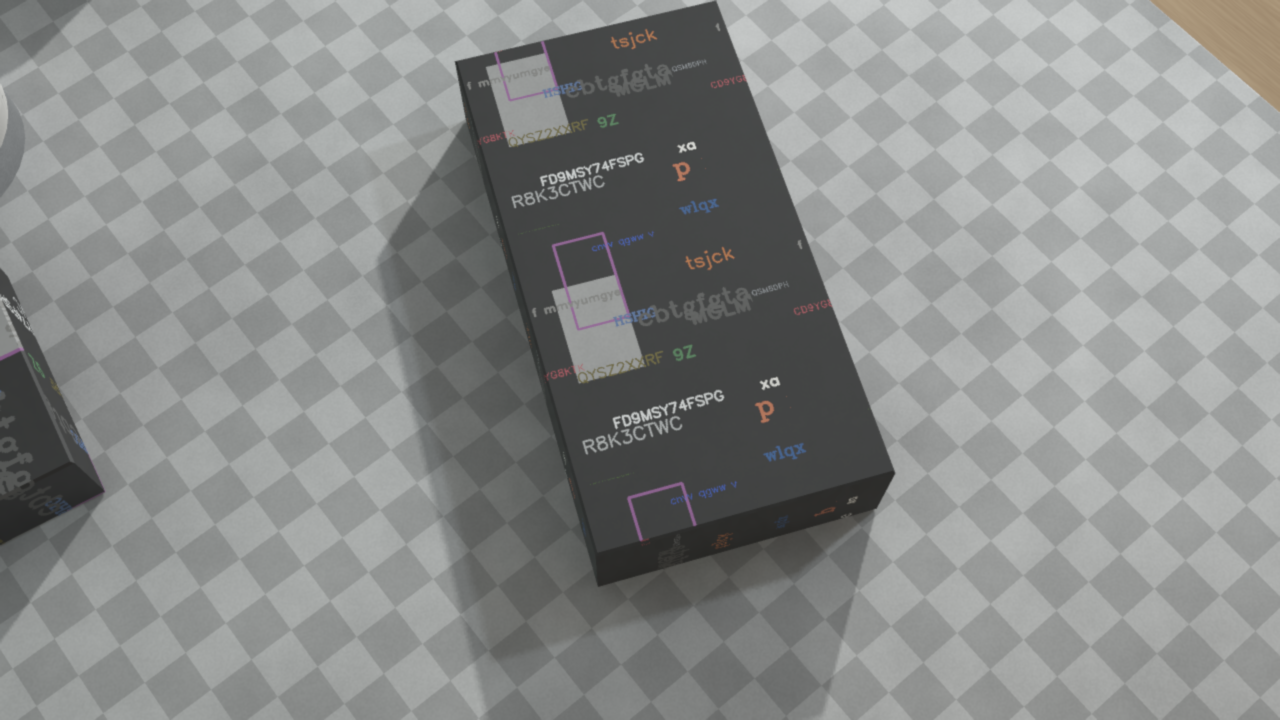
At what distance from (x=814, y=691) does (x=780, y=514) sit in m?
0.05

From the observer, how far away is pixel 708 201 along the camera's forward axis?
17.45 inches

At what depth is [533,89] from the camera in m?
0.46

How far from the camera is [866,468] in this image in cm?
40.9

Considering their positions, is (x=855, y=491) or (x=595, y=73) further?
(x=595, y=73)

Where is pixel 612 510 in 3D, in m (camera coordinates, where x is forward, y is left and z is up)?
(0.403, 0.008, -0.043)

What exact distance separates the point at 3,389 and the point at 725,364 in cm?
21.5

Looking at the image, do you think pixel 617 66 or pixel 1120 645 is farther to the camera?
pixel 617 66

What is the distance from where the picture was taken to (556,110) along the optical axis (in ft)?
1.50

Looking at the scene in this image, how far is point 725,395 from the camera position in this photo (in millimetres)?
417

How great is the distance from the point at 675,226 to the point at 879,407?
0.288 feet

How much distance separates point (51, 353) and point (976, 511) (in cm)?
29.9

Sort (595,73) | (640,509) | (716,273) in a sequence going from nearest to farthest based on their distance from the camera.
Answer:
(640,509)
(716,273)
(595,73)

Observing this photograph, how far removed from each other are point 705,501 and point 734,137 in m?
0.12

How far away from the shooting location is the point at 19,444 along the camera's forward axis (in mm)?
417

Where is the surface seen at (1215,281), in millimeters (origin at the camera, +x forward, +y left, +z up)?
(473, -192, 26)

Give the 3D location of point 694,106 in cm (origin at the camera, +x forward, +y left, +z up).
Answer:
(45.7, -1.8, 8.2)

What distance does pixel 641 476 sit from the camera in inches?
16.03

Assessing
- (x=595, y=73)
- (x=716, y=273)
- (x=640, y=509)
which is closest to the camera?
(x=640, y=509)

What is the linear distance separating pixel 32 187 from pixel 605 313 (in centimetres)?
20.9

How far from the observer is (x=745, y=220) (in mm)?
441

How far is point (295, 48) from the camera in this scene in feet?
1.67
